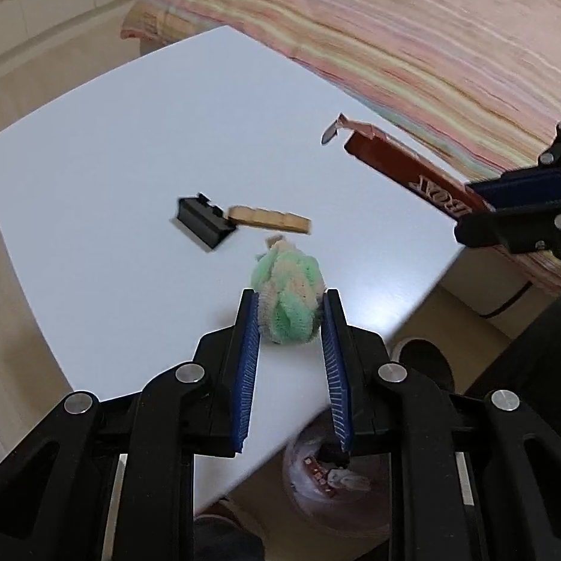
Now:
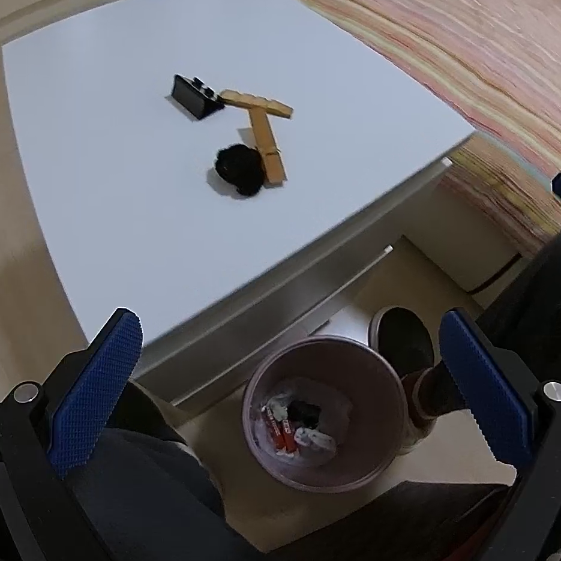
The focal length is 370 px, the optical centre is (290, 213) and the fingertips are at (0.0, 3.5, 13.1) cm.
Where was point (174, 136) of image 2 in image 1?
[190, 274]
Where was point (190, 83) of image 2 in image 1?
[196, 206]
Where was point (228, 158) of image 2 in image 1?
[255, 303]
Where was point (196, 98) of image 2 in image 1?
[207, 228]
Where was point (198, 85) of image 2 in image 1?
[204, 205]
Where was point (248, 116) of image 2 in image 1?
[265, 237]
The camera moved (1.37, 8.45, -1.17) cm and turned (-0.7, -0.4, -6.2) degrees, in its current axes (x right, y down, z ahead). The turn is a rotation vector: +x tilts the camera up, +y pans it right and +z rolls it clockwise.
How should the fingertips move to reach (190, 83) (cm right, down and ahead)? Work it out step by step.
Same point in image 1: (196, 206)
Lens distortion: too large to triangulate
Estimated depth ≈ 26.5 cm
Right of the camera ≈ -7.7 cm
Down from the camera ≈ -10.1 cm
From the fingertips = (right, down, depth) - fingertips = (-7.7, -10.1, 26.5) - (0.0, 3.5, 13.1) = (-7.7, -13.6, 13.4) cm
Would the fingertips close on that exact spot? no
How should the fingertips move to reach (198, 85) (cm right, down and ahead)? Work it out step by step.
Same point in image 1: (204, 205)
Lens distortion: too large to triangulate
Estimated depth ≈ 27.4 cm
Right of the camera ≈ -7.3 cm
Down from the camera ≈ -10.2 cm
From the fingertips = (right, down, depth) - fingertips = (-7.3, -10.2, 27.4) - (0.0, 3.5, 13.1) = (-7.3, -13.7, 14.3) cm
Would the fingertips close on that exact spot? no
